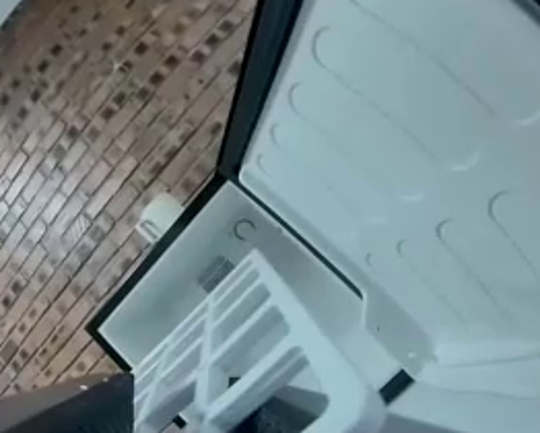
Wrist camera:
### For this image, determine the depth of point 374,304.
A) 28.5 centimetres
B) 20.0 centimetres
C) 57.9 centimetres
D) 40.6 centimetres
D

### For this image, determine the depth of point 42,81.
A) 85.5 centimetres
B) 47.0 centimetres
A

### For this image, determine the depth of point 310,108.
A) 17.1 centimetres
B) 27.8 centimetres
C) 10.5 centimetres
B

### For this image, determine the depth of point 392,95.
A) 14.2 centimetres
B) 9.2 centimetres
C) 21.7 centimetres
D) 6.0 centimetres
C

